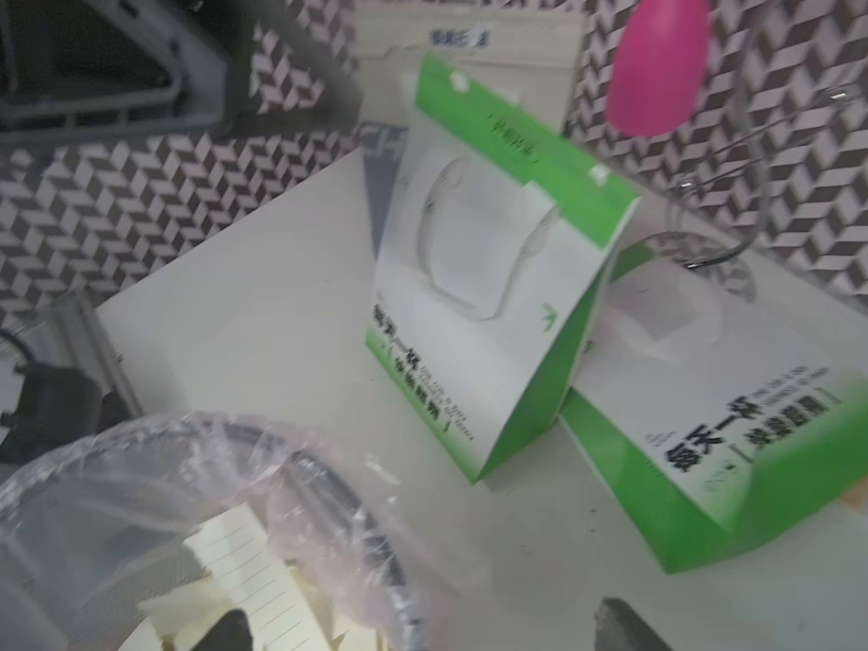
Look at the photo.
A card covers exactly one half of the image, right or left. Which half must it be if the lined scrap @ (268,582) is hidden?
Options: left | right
left
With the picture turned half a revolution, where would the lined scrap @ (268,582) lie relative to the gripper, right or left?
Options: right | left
right
